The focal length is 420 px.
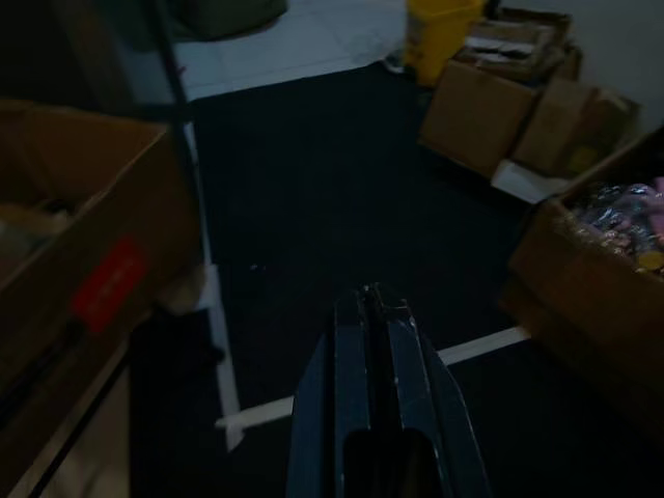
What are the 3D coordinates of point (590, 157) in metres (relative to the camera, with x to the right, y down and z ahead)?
(0.640, -0.227, 1.078)

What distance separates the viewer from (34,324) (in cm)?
39.1

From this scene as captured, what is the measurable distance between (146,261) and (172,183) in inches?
4.20

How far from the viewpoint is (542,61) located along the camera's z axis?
3.529 ft

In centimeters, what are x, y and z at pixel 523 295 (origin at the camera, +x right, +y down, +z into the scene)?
(39.2, 10.3, 90.2)

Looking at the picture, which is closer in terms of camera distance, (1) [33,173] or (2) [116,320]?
(2) [116,320]

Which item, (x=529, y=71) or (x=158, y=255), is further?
(x=529, y=71)

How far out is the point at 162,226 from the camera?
0.55 m

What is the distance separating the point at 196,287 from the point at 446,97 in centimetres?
86.2

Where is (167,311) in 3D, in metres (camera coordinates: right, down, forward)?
(-0.346, 0.132, 0.853)

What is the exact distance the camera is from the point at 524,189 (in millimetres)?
1134

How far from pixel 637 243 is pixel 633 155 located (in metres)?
0.28

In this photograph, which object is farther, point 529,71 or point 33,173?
point 529,71

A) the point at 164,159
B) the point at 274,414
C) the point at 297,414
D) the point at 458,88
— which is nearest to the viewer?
the point at 297,414

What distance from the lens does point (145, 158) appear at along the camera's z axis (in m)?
0.49

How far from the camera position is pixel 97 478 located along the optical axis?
2.602ft

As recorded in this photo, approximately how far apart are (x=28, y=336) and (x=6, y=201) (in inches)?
15.02

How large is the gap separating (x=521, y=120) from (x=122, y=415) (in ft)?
3.80

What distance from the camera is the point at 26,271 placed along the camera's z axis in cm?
37.3

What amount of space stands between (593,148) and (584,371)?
56.1 cm

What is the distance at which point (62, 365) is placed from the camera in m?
0.43

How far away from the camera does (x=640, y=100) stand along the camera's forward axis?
1.07 meters

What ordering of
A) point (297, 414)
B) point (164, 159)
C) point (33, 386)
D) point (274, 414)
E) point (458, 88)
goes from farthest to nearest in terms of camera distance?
point (458, 88), point (274, 414), point (164, 159), point (33, 386), point (297, 414)
